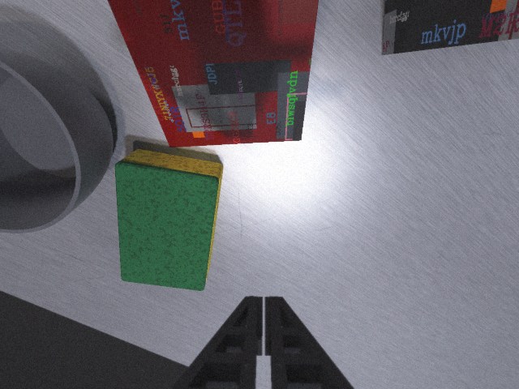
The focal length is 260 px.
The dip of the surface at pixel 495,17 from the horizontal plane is 90°.
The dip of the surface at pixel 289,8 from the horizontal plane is 27°.
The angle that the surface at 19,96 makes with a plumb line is 90°.
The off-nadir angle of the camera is 26°.
